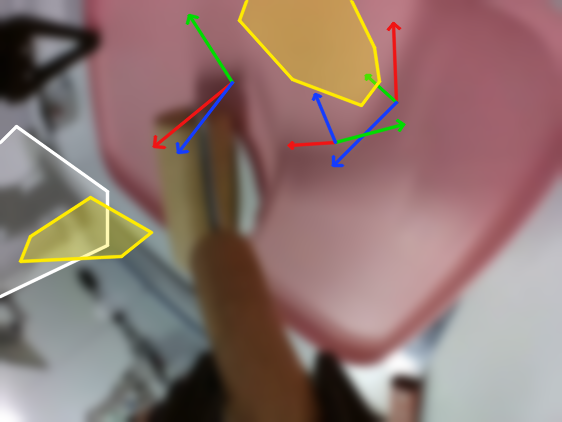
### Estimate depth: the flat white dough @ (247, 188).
0.161 m.

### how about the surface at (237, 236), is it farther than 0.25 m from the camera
No.

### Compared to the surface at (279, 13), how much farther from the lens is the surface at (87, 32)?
0.075 m.

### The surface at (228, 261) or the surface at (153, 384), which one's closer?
The surface at (228, 261).

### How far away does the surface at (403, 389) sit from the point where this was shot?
0.176 m.

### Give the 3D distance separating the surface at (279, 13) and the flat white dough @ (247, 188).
0.089 m.

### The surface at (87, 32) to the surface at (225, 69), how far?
0.152 m.

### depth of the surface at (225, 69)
0.138 m.

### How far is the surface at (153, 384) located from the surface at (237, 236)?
1.007 m.

